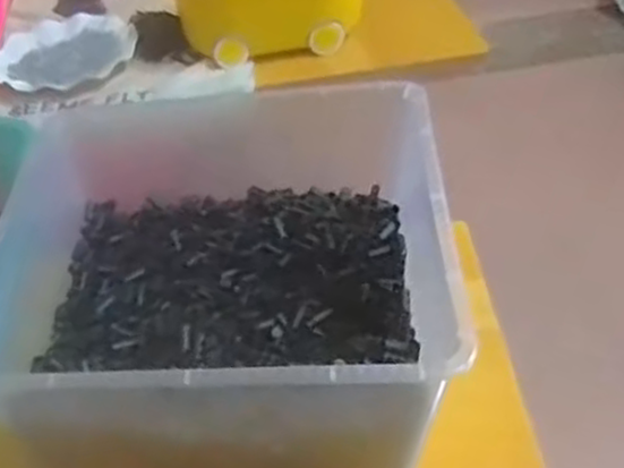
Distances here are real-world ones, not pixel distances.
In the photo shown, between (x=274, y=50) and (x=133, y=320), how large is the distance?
0.494 m

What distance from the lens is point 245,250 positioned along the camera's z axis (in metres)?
0.627

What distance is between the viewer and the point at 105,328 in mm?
552

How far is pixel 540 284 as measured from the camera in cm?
139.3

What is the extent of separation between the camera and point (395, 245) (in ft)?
2.050

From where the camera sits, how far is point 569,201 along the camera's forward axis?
58.56 inches

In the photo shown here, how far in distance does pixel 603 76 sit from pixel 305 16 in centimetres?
101.9

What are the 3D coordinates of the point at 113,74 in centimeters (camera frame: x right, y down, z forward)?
(-23.8, -19.1, 96.7)

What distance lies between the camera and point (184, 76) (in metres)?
0.969

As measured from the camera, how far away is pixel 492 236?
143.0cm

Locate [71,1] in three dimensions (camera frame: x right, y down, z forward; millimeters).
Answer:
(-346, -333, 1158)

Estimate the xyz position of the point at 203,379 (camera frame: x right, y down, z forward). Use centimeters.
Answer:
(-5.8, 7.7, 42.5)

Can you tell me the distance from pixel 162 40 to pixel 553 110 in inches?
36.45

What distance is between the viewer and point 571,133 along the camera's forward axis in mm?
1624

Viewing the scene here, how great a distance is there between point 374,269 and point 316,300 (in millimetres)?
48

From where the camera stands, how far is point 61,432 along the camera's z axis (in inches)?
19.43
